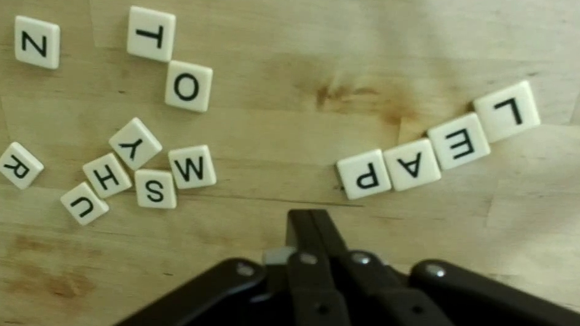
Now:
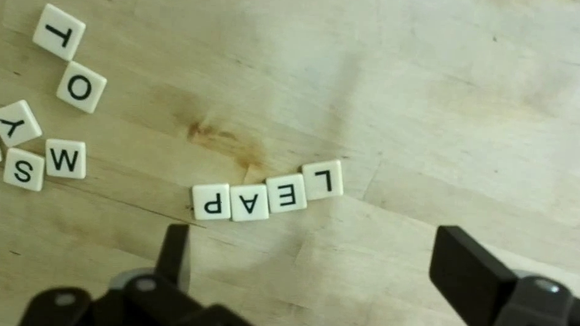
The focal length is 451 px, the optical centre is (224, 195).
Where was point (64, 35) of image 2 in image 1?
[157, 35]
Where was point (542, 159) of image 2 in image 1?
out of view
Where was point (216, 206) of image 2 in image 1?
[370, 179]
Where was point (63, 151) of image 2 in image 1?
[188, 160]
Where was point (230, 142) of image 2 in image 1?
[370, 98]
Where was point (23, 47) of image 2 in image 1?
[120, 62]
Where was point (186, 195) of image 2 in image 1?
[332, 175]
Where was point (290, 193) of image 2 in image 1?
[463, 140]
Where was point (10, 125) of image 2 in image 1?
[130, 147]
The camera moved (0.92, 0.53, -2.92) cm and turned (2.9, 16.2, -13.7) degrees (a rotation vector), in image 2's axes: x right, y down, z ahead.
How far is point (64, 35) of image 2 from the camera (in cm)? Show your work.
Match in image 1: (157, 35)
Lens distortion: small
With the camera's turn undone = (157, 35) rotated by (-2.9, -16.2, 13.7) degrees = (62, 22)
Shift in y = 22 − 35 = -13 px
Pixels from centre = 22 − 195 = -173 px
Depth = (focal length × move down − pixels from centre × move ahead) / shift = (451 × 0.53 − (-173) × (-2.92)) / (-13) = (239.03 − 505.16) / (-13) = -266.13 / (-13) = 20.5 cm
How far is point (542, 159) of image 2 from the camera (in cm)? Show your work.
Match in image 1: out of view, so can't triangulate
Depth by eye ≈ 22.2 cm
